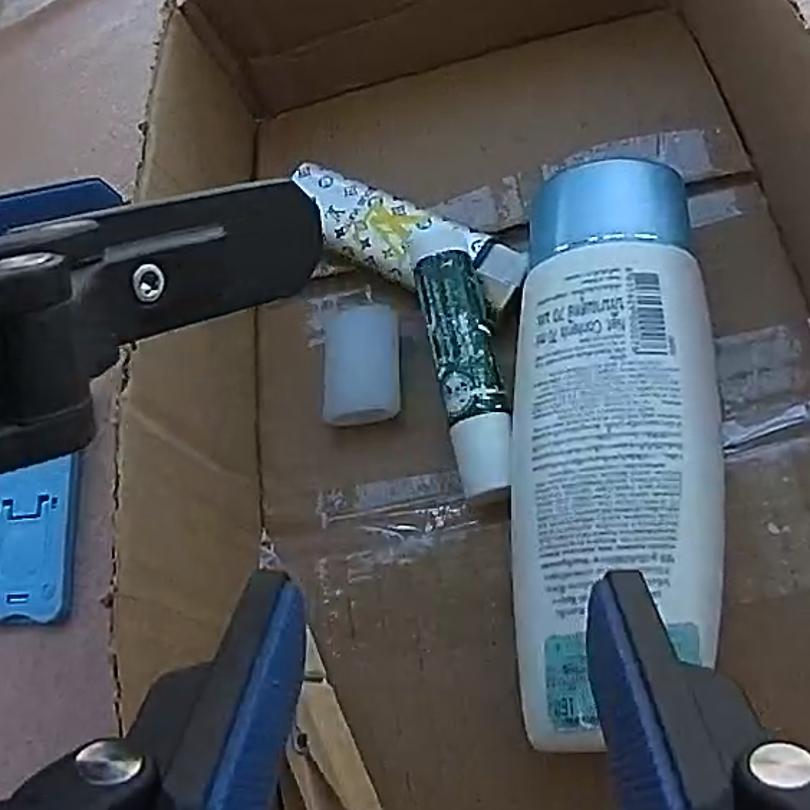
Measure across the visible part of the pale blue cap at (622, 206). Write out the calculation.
Actual size ≈ 4.0 cm
Endpoints: (530, 215), (686, 200)
Apparent size = √((686 − 530)² + (215 − 200)²) = 157 px
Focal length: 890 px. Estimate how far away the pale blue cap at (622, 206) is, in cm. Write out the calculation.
Distance from the camera = focal length × actual size ÷ apparent size = 890 × 4.0 ÷ 157 = 22.7 cm
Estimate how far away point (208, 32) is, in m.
0.270
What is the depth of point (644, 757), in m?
0.084
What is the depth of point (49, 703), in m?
0.229
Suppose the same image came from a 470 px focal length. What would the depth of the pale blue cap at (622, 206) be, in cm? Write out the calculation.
Distance from the camera = focal length × actual size ÷ apparent size = 470 × 4.0 ÷ 157 = 12.0 cm
